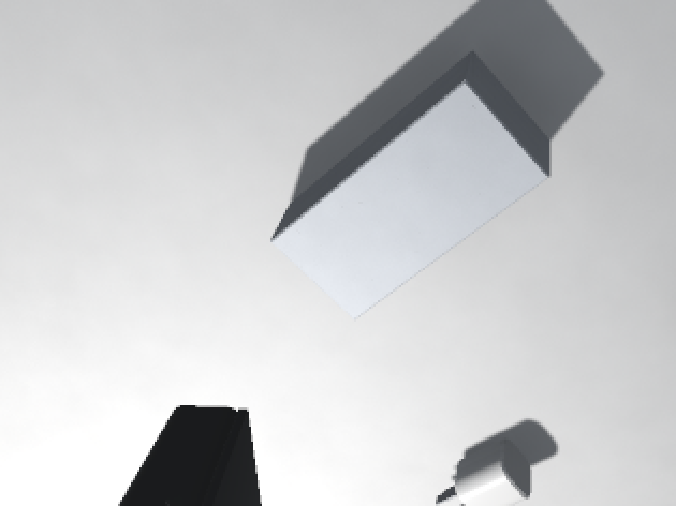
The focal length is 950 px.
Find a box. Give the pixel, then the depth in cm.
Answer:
(415, 187), 41.0 cm

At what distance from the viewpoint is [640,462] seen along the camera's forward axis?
0.508m

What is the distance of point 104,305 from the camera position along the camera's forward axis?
524 mm

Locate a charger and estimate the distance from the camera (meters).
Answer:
[490, 481], 0.496 meters

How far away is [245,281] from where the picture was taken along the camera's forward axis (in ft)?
1.637

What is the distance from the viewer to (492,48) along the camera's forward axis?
16.26 inches

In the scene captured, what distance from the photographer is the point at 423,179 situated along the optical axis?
40.7 cm
